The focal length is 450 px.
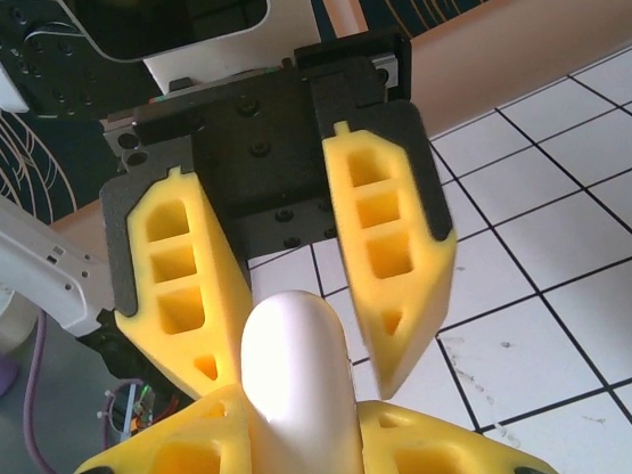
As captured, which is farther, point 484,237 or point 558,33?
point 558,33

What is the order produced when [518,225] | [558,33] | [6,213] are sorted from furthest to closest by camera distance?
[558,33] > [518,225] > [6,213]

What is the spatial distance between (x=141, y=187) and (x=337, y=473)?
0.294 feet

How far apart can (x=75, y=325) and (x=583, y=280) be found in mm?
455

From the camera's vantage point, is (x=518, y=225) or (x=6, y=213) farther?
(x=518, y=225)

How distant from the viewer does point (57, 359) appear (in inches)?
25.29

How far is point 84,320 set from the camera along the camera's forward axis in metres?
0.386

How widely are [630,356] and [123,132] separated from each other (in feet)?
1.273

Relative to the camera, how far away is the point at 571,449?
31.9 centimetres

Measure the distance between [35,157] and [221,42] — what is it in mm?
660

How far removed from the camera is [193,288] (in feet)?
0.344

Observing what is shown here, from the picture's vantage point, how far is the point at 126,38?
0.330ft

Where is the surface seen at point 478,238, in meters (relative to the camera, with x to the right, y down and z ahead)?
(0.174, 0.002, 0.487)

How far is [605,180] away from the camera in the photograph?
0.473 m

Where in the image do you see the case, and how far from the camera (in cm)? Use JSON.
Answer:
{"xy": [289, 364], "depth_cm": 7.9}

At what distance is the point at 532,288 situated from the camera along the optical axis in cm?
42.0

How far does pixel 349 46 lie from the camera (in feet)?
0.440

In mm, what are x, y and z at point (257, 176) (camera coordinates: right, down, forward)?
(-18, -19, 141)
